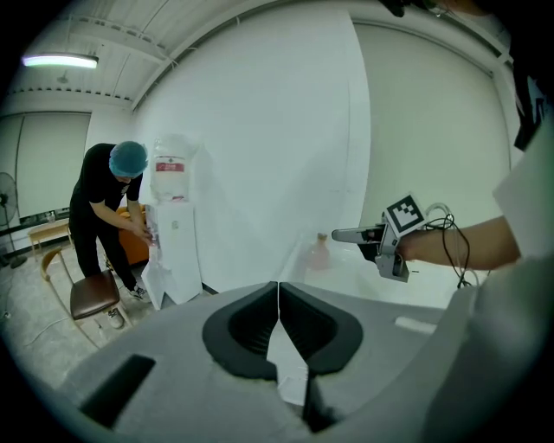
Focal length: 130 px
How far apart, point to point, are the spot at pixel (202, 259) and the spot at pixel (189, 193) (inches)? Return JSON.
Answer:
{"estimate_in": 21.4}
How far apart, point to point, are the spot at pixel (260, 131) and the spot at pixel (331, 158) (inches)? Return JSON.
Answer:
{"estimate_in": 15.7}
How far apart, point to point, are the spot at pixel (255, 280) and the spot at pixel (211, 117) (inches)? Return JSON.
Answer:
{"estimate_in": 45.8}
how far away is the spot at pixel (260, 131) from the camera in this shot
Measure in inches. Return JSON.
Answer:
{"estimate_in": 24.2}
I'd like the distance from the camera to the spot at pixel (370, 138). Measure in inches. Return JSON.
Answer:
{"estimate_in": 17.1}
